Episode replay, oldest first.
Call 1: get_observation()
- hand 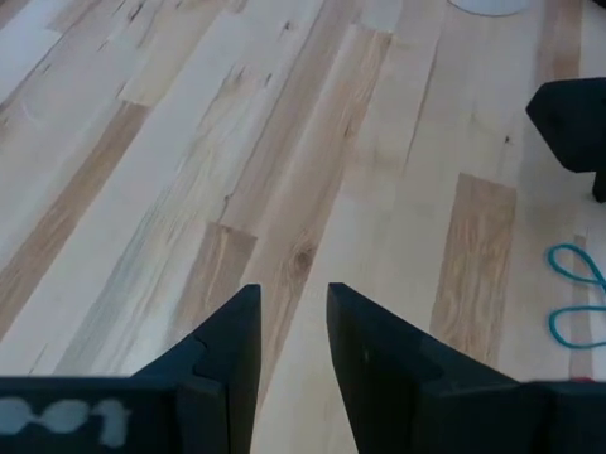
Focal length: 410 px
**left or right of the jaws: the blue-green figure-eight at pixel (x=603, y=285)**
Right

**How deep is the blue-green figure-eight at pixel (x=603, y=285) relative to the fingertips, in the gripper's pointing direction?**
About 16.2 cm

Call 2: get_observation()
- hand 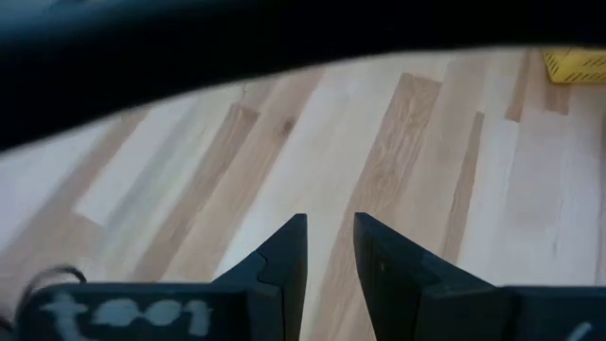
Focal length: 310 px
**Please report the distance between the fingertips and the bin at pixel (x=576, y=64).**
About 36.0 cm

